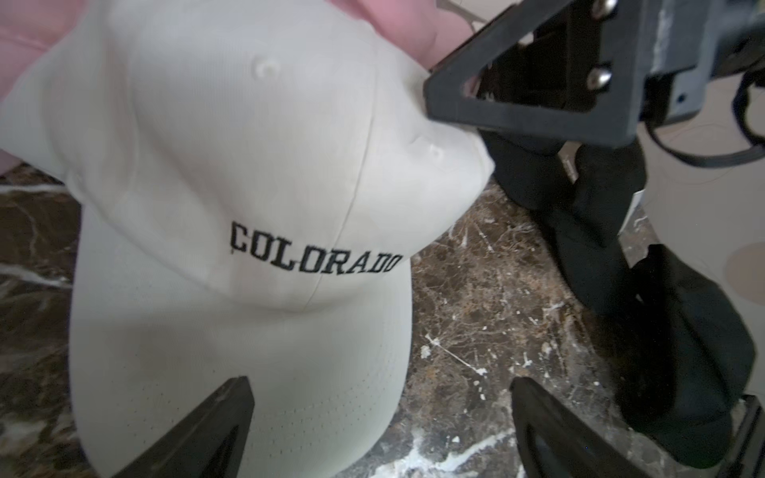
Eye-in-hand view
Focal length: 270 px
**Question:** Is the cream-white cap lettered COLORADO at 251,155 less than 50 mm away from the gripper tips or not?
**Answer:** No.

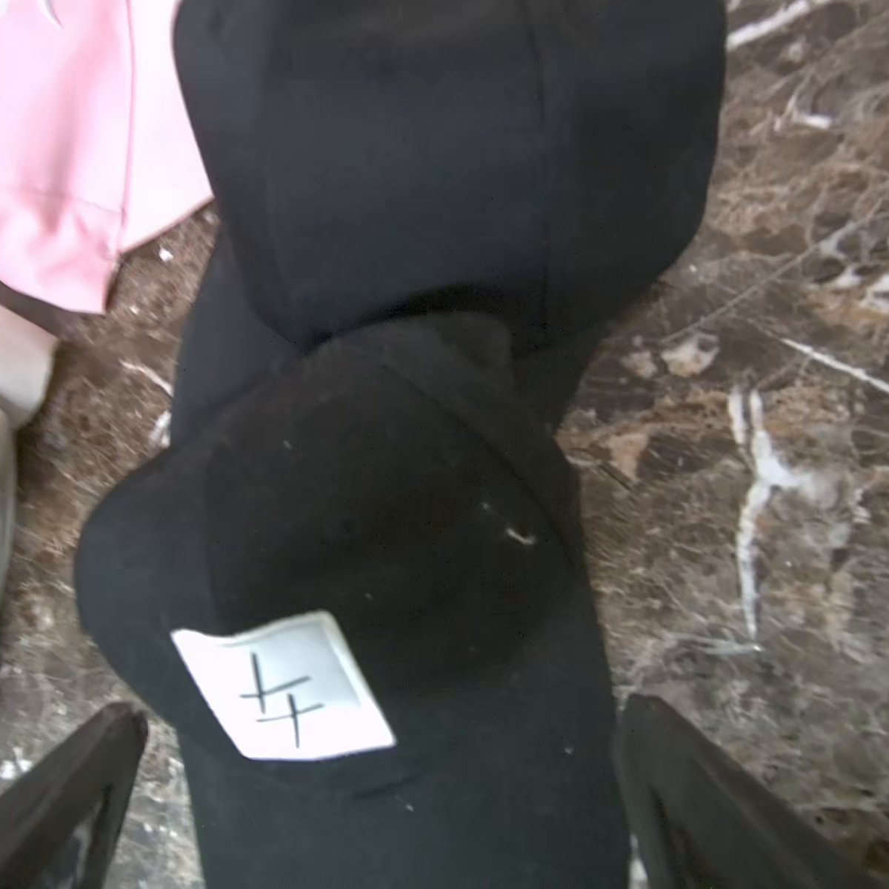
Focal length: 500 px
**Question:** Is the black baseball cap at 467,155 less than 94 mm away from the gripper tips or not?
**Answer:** No.

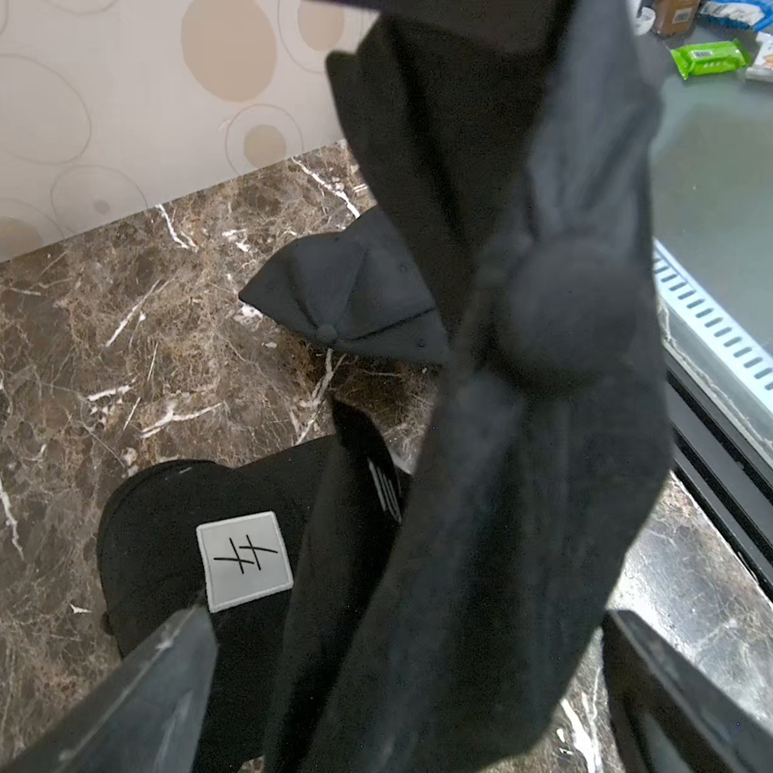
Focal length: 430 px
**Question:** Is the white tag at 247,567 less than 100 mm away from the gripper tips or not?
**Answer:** No.

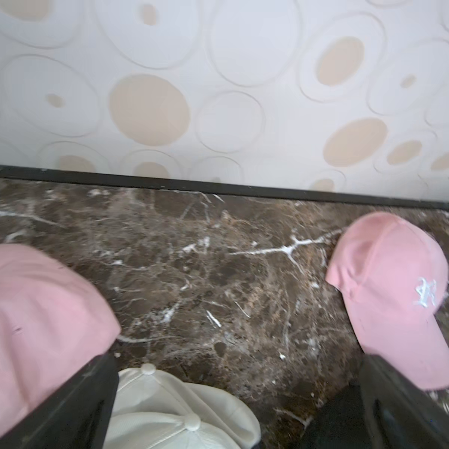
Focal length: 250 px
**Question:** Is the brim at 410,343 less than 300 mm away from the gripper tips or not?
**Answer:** No.

